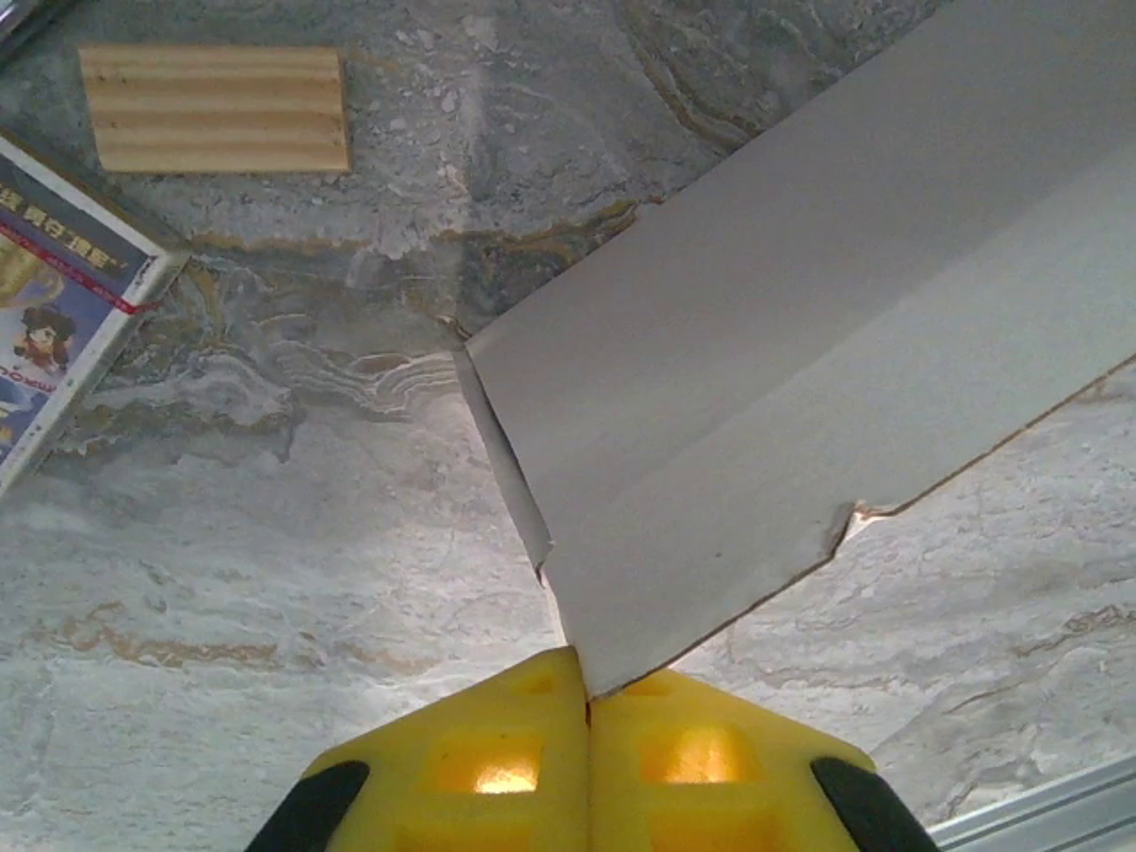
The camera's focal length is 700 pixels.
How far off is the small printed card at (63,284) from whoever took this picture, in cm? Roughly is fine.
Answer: Estimated at 17 cm.
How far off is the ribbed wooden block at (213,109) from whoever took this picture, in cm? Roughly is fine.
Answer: Estimated at 17 cm.
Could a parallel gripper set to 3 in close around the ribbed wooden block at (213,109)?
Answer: Yes
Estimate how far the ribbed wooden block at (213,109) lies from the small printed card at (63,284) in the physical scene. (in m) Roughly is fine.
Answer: It comes to 0.06 m.
